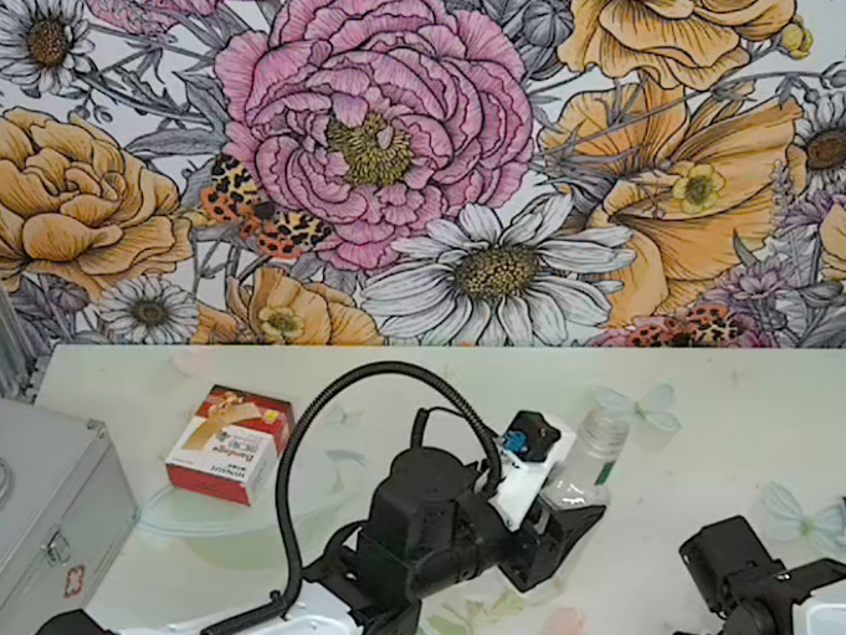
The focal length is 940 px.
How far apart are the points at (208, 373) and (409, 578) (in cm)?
65.4
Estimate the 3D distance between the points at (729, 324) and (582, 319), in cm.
19.8
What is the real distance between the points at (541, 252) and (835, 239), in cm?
35.6
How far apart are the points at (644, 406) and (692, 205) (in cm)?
25.2
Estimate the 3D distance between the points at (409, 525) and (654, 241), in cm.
63.9
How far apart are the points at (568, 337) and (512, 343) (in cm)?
7.5
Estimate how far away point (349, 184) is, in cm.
107.4
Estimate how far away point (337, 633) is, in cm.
63.2
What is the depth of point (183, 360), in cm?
125.3
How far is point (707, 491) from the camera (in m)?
1.113
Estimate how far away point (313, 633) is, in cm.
60.8
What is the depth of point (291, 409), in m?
1.147
